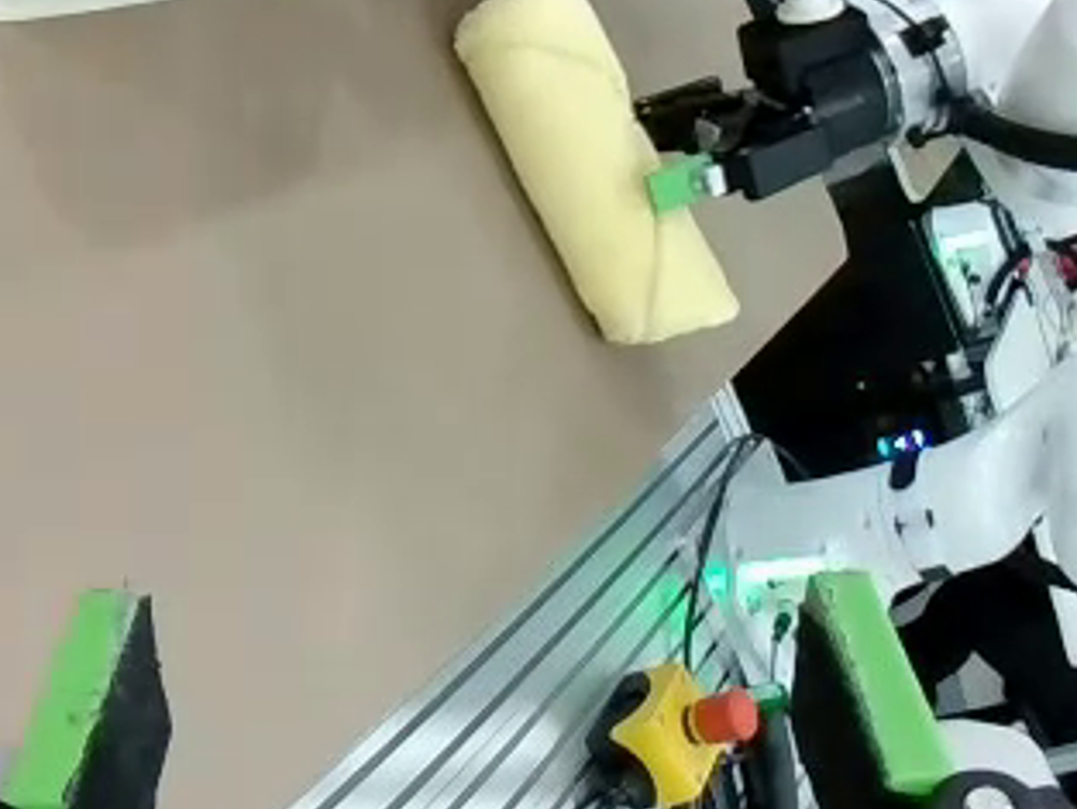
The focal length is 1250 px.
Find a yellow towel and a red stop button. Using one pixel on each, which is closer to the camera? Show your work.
Yellow towel: pixel (593, 156), depth ≈ 68.7 cm
Red stop button: pixel (707, 724), depth ≈ 81.5 cm
Depths: 68.7 < 81.5
Closer: yellow towel
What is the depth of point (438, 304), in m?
0.610
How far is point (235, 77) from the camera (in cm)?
54.3
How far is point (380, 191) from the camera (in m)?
0.601
